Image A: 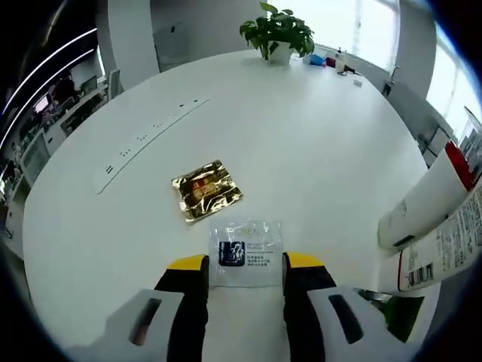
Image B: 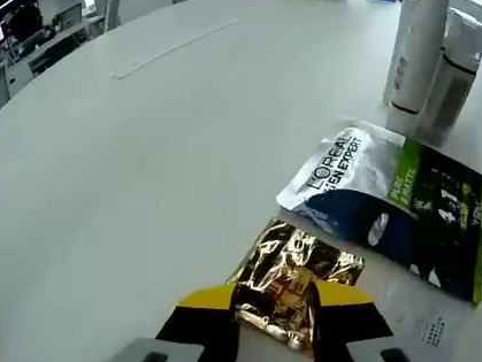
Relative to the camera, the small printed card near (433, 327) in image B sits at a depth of three inches.
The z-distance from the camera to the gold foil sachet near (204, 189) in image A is seven inches.
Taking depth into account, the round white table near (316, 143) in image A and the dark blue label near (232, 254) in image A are eight inches apart.
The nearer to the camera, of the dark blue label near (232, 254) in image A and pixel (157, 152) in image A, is the dark blue label near (232, 254) in image A.
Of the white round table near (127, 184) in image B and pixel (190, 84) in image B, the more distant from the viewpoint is pixel (190, 84) in image B.
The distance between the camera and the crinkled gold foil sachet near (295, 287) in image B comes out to five inches.
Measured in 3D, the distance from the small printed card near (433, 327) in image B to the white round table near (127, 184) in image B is nine inches.
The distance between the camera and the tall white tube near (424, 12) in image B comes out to four inches.
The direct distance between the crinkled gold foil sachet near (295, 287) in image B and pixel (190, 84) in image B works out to ten inches.
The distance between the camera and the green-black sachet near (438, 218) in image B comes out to five inches.
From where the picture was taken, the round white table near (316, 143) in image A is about nine inches away.
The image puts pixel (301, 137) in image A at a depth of nine inches.
